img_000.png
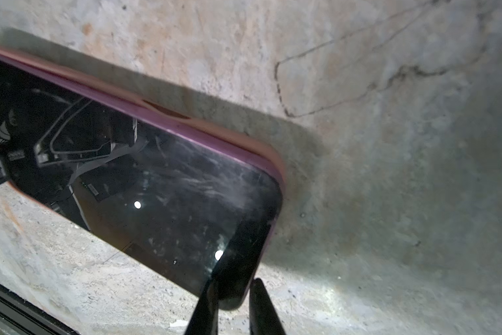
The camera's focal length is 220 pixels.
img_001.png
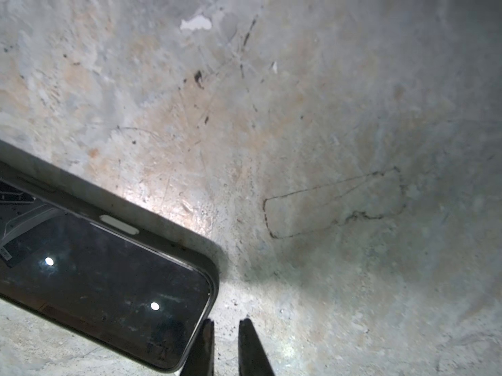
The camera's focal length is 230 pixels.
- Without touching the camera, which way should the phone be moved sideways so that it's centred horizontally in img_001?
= right
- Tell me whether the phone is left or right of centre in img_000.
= left
